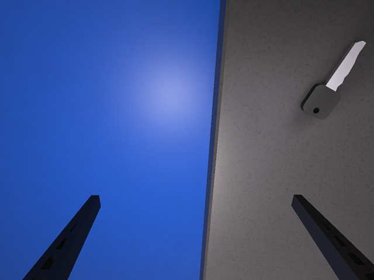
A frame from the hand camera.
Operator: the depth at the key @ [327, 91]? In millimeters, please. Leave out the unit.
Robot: 147
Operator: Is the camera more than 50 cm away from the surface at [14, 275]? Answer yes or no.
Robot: yes
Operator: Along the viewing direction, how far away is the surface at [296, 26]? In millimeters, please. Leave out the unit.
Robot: 137
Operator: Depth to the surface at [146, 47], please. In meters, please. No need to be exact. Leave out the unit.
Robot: 0.70
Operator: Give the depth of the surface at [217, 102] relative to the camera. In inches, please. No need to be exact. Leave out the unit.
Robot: 6
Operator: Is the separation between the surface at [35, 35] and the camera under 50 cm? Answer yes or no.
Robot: no
